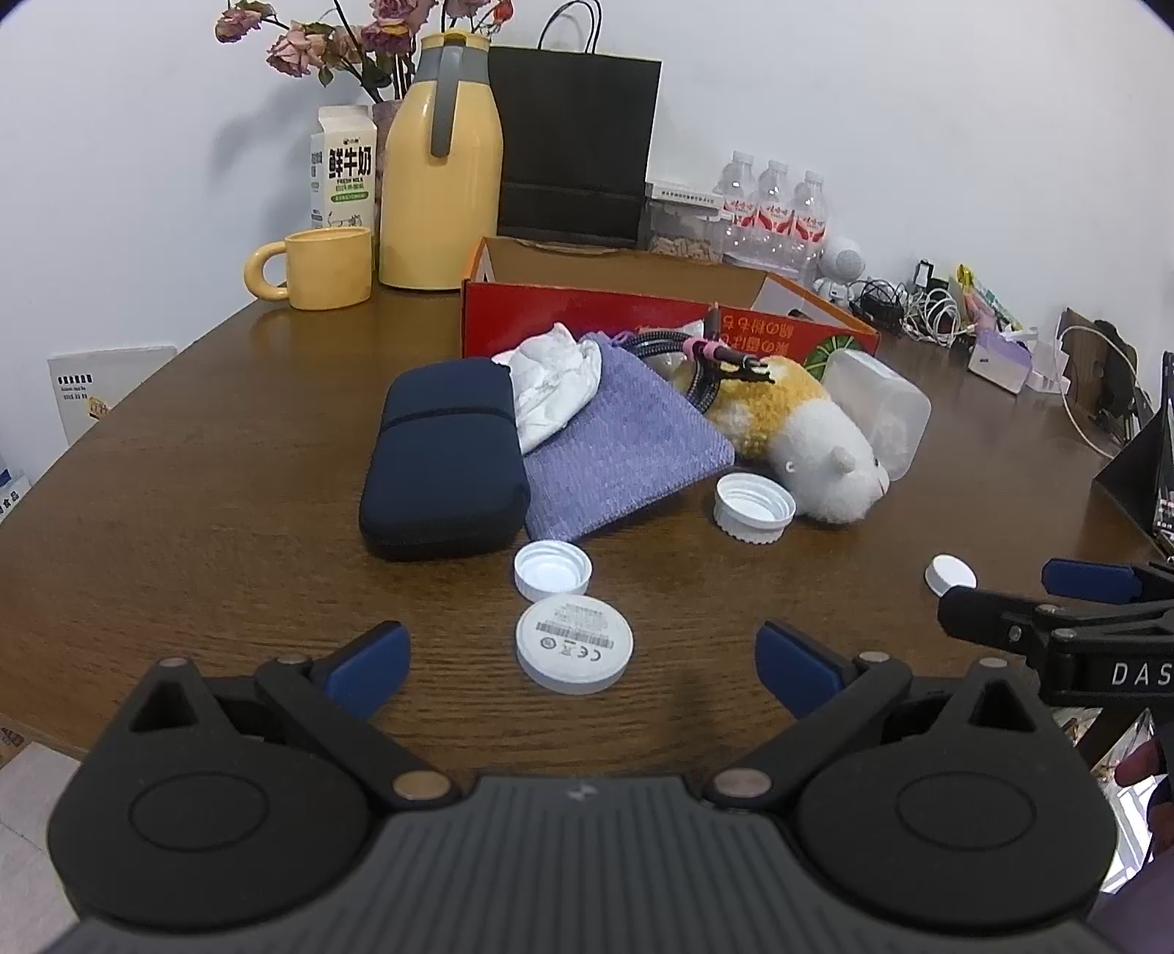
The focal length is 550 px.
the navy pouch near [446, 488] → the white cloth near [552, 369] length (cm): 11.8
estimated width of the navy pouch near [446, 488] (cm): 6.8
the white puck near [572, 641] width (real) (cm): 4.0
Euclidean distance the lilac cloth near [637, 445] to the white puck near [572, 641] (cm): 11.1
